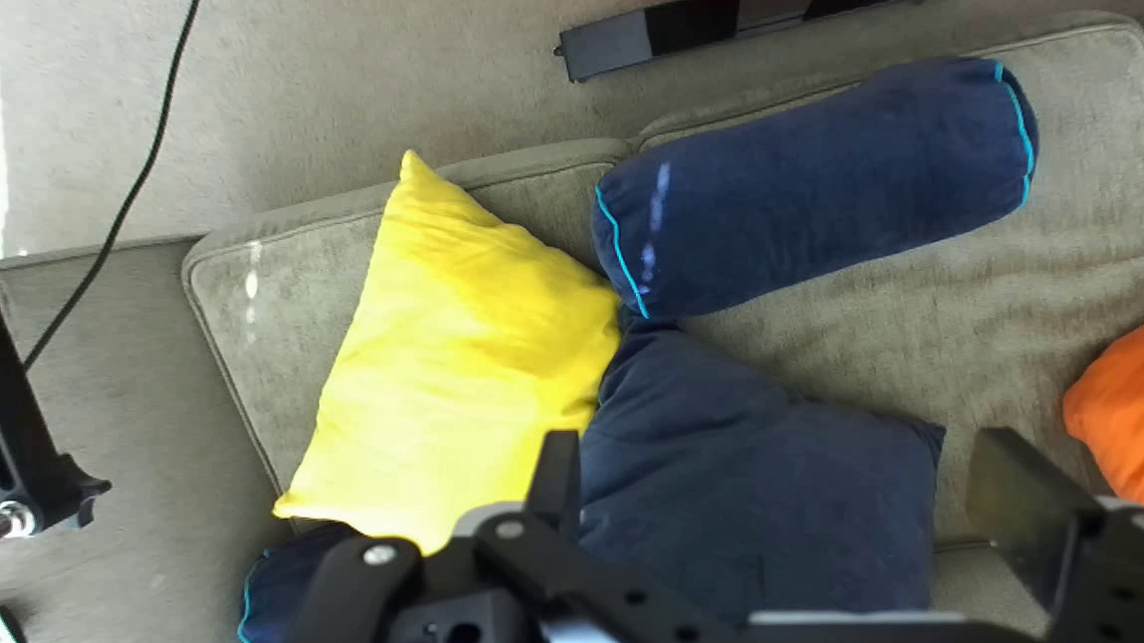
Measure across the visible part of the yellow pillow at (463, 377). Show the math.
Actual size ~ 28.7 cm
Opposite edges: (346, 334), (587, 423)
Size in the image = sqrt((587 - 346)**2 + (423 - 334)**2) = 257 px
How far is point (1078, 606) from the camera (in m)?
0.090
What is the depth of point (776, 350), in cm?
85.8
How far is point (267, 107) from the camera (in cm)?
128.6
